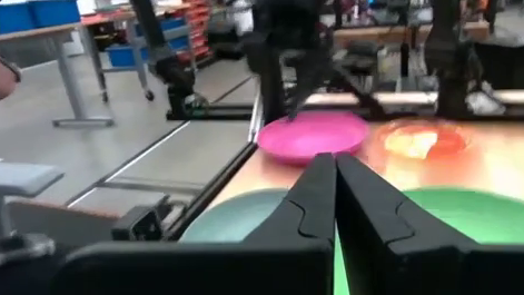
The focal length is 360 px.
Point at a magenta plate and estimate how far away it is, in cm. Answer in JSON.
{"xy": [323, 131], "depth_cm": 69.9}
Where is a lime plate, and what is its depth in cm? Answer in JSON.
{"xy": [493, 217], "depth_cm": 36.1}
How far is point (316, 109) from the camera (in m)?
0.793
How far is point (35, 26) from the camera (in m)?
2.711
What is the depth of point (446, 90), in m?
0.679
